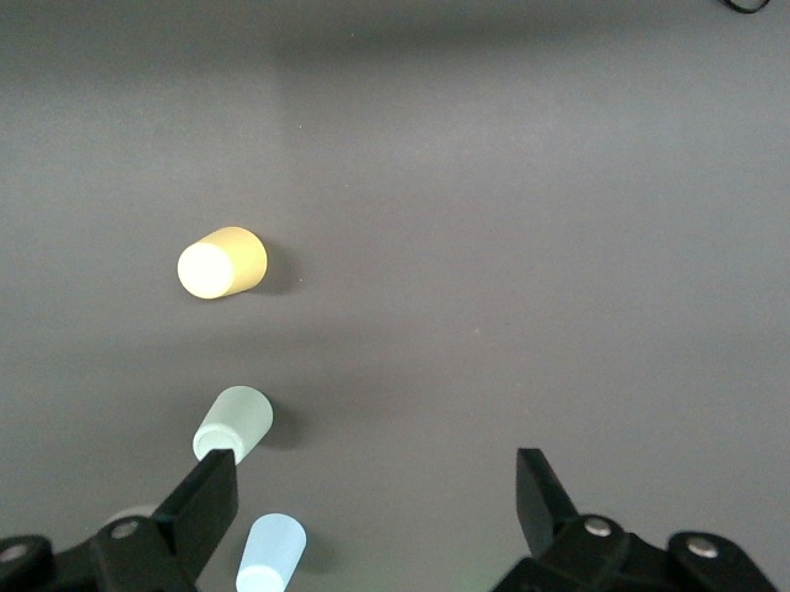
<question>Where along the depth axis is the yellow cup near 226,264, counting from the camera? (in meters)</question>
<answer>0.473 meters</answer>
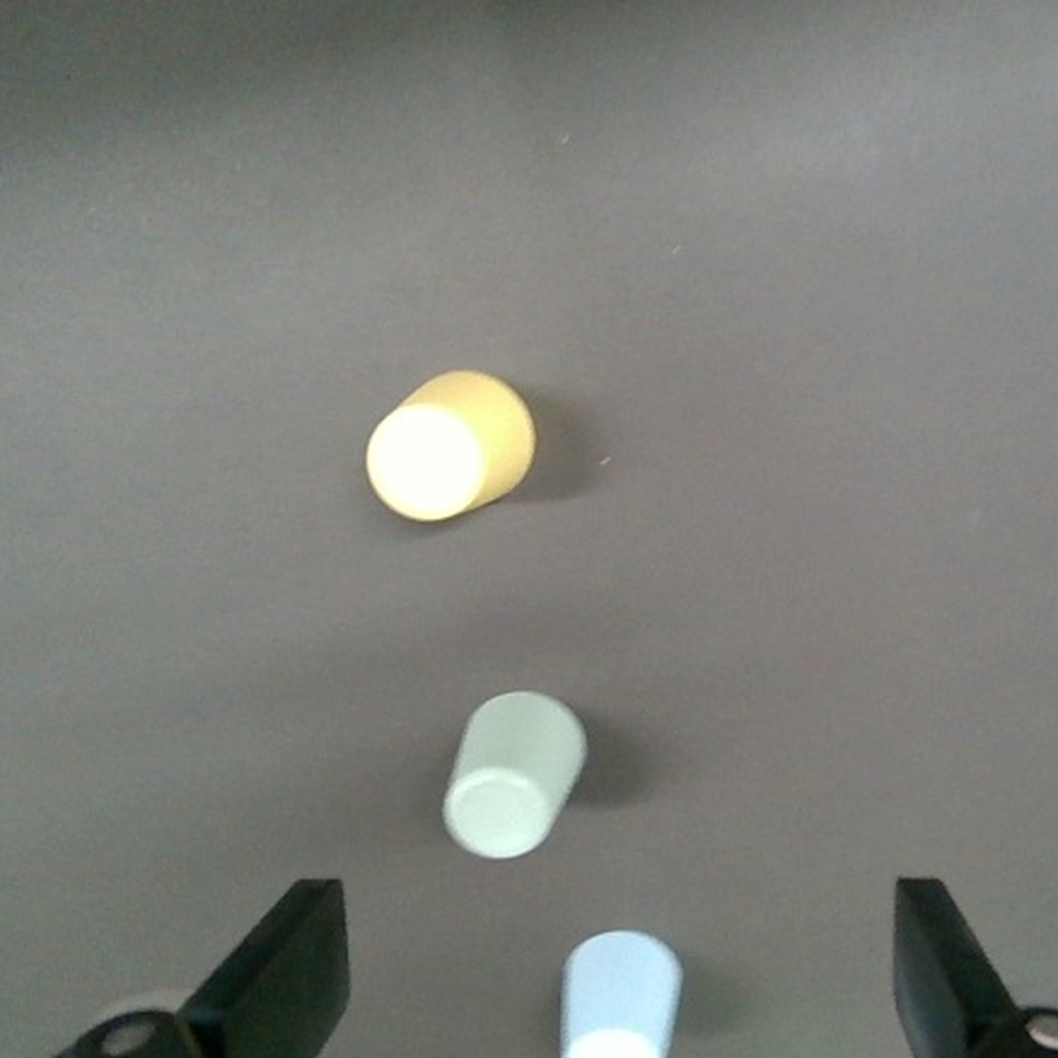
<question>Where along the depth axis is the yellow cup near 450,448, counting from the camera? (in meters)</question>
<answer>0.450 meters</answer>
